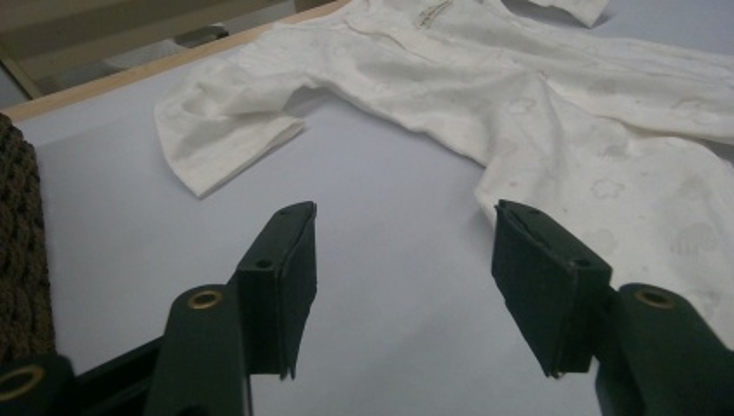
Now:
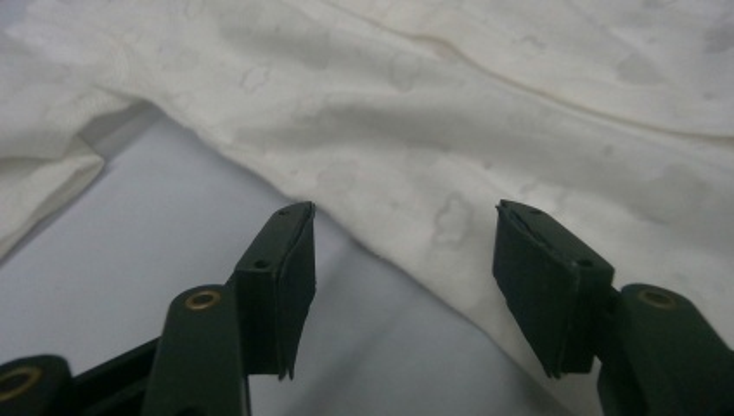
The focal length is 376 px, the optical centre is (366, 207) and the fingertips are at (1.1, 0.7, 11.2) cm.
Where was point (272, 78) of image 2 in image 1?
[393, 84]
